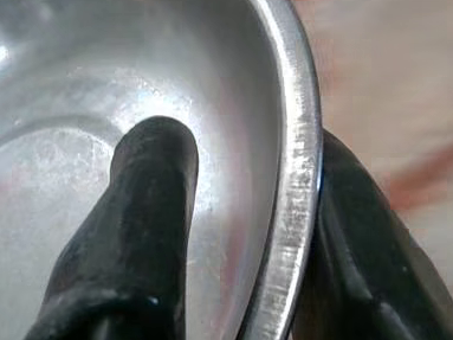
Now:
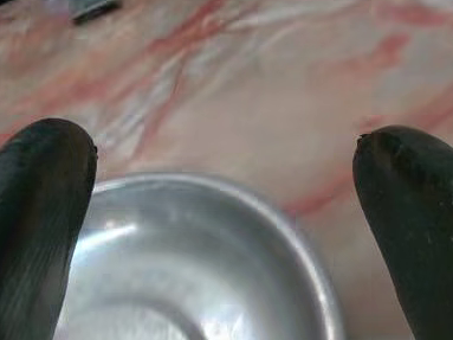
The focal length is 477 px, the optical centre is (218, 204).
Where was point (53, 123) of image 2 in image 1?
on the gripper
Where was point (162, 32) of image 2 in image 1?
hidden
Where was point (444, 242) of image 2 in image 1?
on the gripper
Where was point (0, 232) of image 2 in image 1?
on the gripper
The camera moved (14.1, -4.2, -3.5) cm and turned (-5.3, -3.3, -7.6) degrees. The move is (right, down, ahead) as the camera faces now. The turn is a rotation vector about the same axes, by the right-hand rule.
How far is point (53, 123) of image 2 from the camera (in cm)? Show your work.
In image 1: it moves with the camera, so can't triangulate
Estimated depth ≈ 9.1 cm
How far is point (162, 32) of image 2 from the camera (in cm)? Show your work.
In image 1: hidden, so can't triangulate
Estimated depth ≈ 43.8 cm
